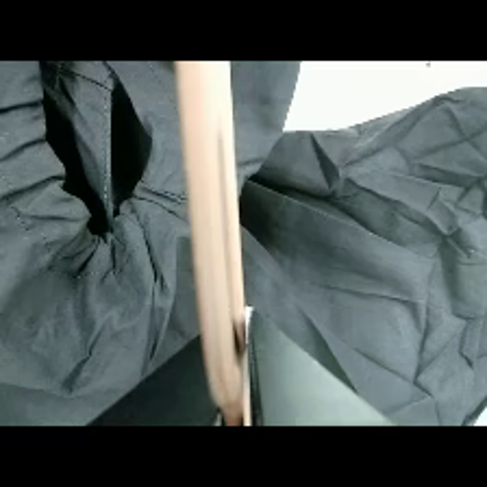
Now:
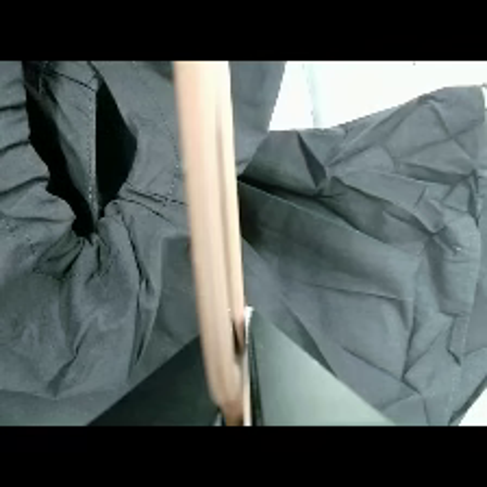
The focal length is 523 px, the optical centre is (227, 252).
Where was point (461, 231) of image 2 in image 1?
[476, 234]
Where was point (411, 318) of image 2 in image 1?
[424, 321]
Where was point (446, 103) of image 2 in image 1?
[462, 104]
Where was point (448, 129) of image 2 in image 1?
[463, 131]
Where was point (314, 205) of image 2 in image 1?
[326, 206]
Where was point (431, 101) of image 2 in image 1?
[446, 101]
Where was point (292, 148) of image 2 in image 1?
[305, 149]
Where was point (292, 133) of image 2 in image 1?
[305, 134]
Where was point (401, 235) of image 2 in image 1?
[414, 237]
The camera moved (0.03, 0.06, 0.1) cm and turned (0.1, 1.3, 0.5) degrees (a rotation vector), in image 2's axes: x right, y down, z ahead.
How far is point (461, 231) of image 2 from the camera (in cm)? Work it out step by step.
Match in image 1: (476, 234)
Lens distortion: small
Corrected for the turn = (476, 234) rotated by (-0.1, -1.3, -0.5) degrees = (461, 233)
Disparity in y = 233 - 231 = 2 px, too small to triangulate
Depth by eye ≈ 31.1 cm
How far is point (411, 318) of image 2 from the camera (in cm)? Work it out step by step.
Match in image 1: (424, 321)
Lens distortion: small
Corrected for the turn = (424, 321) rotated by (-0.1, -1.3, -0.5) degrees = (411, 320)
Disparity in y = 320 - 318 = 2 px, too small to triangulate
Depth by eye ≈ 30.7 cm
